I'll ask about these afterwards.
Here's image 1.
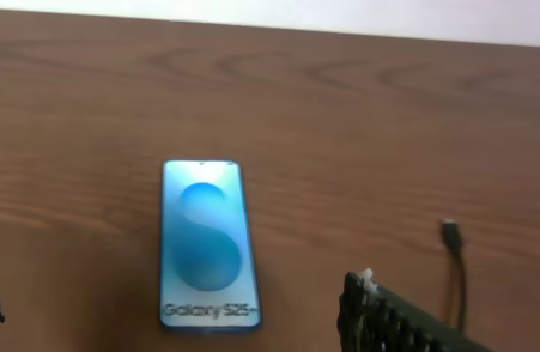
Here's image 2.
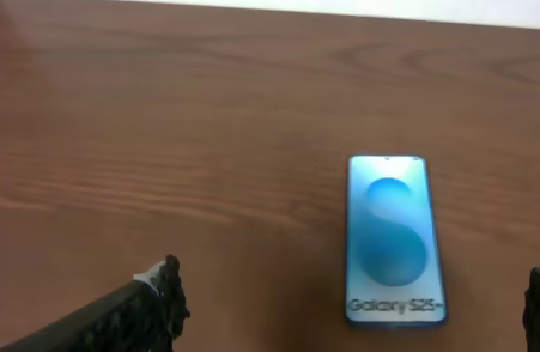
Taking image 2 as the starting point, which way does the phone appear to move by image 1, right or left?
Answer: left
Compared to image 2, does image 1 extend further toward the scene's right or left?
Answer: right
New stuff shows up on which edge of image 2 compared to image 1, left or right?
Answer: left
